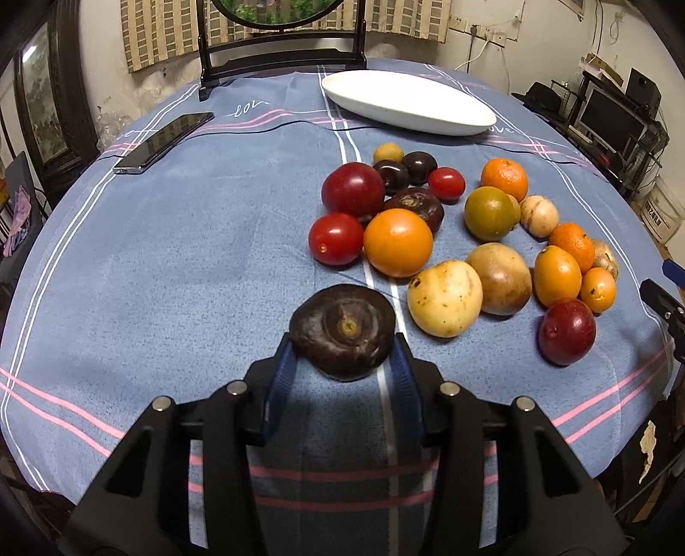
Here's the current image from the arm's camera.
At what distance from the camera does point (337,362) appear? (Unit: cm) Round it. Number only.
10

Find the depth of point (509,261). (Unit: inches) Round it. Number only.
5

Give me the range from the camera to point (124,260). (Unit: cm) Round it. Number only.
15

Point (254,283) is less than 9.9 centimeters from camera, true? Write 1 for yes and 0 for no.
0

